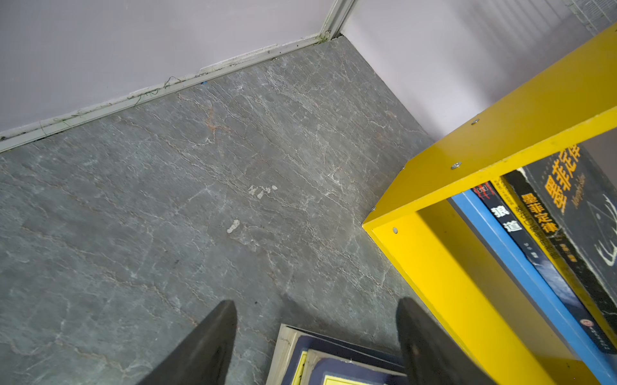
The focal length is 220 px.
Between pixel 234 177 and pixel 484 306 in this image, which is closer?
pixel 234 177

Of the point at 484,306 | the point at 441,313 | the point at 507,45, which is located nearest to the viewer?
the point at 441,313

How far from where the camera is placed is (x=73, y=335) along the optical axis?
0.532 feet

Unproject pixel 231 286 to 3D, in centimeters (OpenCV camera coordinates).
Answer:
(-8.1, 9.2, 22.0)

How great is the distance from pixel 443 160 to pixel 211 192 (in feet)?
0.95

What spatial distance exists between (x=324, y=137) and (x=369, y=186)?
0.350 ft

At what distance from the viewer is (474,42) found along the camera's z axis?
1.391 feet

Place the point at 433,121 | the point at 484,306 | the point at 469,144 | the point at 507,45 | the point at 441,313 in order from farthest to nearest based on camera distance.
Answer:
the point at 433,121, the point at 507,45, the point at 484,306, the point at 441,313, the point at 469,144

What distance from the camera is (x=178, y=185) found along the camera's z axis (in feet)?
0.77

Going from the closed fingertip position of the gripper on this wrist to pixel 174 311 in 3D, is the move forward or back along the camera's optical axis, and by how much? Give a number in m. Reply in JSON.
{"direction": "forward", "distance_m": 0.099}

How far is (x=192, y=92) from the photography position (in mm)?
282

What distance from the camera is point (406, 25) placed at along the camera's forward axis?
46.8 centimetres

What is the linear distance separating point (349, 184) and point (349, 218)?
2.11 inches

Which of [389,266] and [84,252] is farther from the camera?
[389,266]

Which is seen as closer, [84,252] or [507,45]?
[84,252]

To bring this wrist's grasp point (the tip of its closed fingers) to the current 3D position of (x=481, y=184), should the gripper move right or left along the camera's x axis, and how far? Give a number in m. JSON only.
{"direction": "right", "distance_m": 0.163}

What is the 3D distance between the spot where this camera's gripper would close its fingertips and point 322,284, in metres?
0.18

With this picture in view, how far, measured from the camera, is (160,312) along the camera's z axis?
18.8 centimetres

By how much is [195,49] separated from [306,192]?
249 mm

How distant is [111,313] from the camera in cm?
17.5

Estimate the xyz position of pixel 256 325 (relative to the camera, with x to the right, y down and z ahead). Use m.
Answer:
(-0.055, 0.127, 0.217)

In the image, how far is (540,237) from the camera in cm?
20.3

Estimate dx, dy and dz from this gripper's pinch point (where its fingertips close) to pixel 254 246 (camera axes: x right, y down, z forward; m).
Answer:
(-0.063, 0.010, 0.151)

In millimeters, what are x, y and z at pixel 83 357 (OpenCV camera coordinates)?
(-169, 116, 160)

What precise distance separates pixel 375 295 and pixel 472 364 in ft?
0.82

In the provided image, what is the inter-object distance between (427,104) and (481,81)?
0.347 ft

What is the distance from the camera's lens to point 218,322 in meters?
0.08
